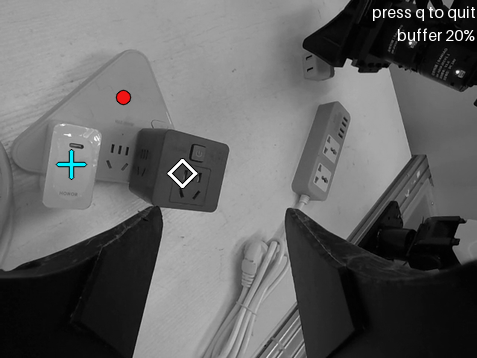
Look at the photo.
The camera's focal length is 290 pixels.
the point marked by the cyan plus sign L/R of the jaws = Left
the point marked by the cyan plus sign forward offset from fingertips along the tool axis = 4.5 cm
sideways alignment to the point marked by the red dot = Left 8.9 cm
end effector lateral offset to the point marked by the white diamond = Left 3.3 cm
